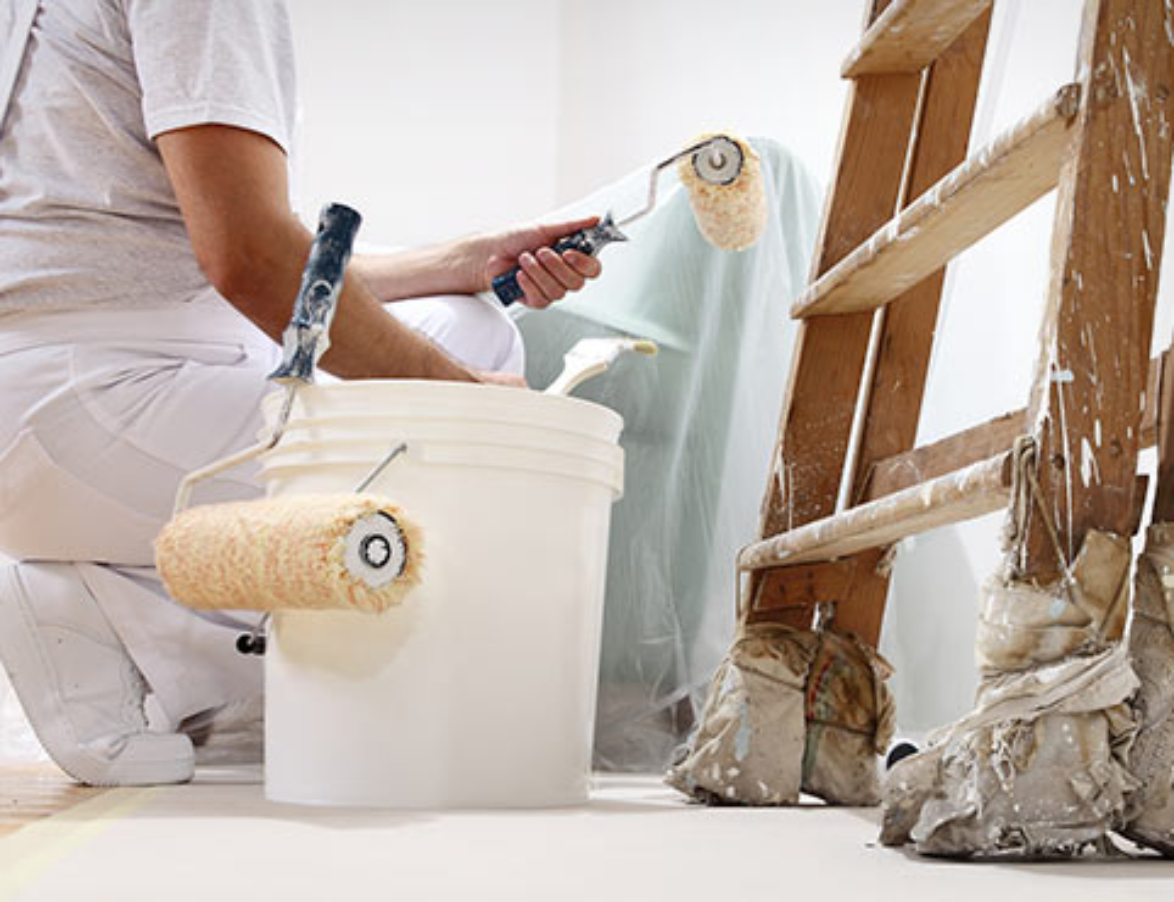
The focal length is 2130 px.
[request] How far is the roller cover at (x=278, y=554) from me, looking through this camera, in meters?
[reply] The depth is 1.716 meters.
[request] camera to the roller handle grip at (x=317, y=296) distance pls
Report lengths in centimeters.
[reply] The roller handle grip at (x=317, y=296) sits about 181.0 centimeters away.
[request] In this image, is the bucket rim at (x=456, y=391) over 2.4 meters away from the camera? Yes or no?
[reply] No
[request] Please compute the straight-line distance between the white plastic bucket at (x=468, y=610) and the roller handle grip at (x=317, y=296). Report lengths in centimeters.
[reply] approx 29.6 centimeters
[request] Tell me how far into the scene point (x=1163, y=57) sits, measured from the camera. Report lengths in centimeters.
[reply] About 155.2 centimeters from the camera.
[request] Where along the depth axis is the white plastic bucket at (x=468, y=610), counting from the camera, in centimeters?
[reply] 179.1 centimeters.
